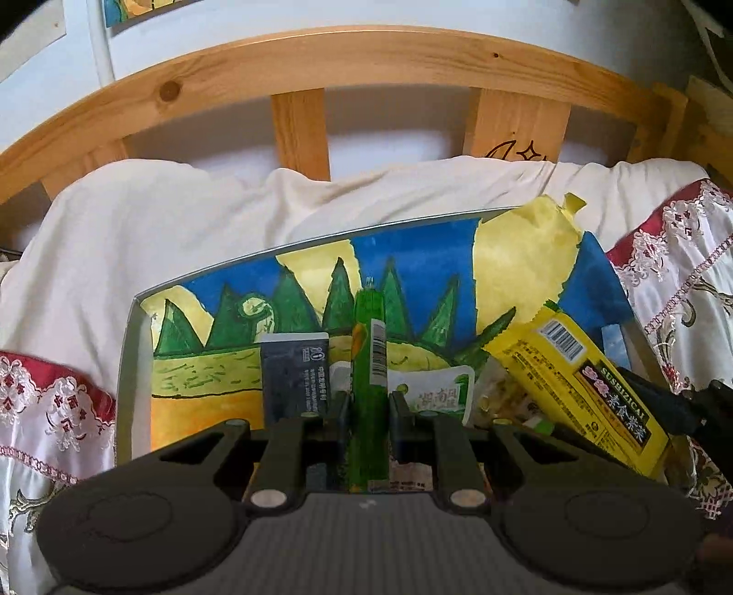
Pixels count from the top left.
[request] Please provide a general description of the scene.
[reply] Several packaged items, including green, yellow and dark packets, rest against a colourfully painted surface depicting green pointed shapes on a blue and yellow background. Pale fabric and patterned textiles with red borders surround it, with a wooden headboard and a light wall behind. Black gripper parts occupy the foreground.
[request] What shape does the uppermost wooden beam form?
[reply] It forms a gentle arch.
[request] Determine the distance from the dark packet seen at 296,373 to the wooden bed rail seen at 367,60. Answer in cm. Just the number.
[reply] 25.2
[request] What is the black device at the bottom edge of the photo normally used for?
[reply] Grasping and holding objects.
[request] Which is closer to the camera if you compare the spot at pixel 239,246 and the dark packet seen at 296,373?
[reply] dark packet seen at 296,373
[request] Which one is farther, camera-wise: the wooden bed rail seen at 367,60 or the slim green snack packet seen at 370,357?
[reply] wooden bed rail
